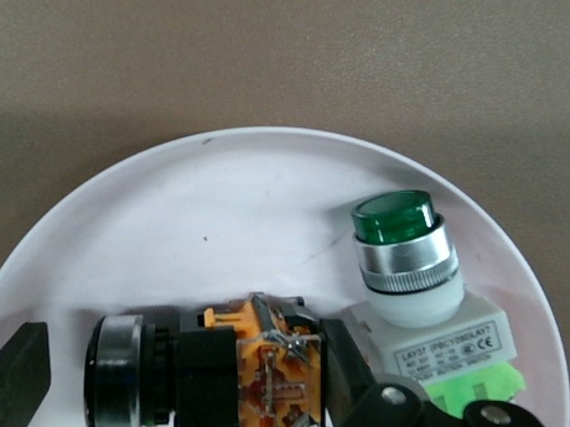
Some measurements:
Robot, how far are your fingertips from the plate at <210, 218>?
1.7 inches.

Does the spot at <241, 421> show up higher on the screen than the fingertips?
No.

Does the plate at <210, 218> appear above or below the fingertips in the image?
Above.

